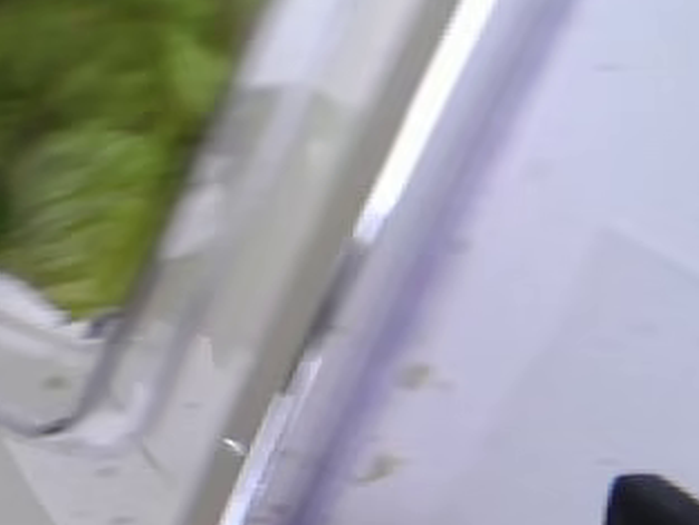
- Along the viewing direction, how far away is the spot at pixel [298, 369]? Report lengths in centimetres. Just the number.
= 25.5
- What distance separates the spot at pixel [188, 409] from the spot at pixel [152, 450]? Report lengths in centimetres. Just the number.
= 1.3
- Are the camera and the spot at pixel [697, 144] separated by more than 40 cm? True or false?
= false
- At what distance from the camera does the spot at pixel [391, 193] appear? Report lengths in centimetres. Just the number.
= 24.1
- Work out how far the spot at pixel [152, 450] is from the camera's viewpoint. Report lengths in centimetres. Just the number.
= 25.4
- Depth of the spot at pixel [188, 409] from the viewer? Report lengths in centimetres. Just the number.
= 25.4
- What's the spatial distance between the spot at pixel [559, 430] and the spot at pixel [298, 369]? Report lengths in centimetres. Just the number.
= 6.2
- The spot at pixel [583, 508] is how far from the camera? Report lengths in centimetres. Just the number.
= 26.5
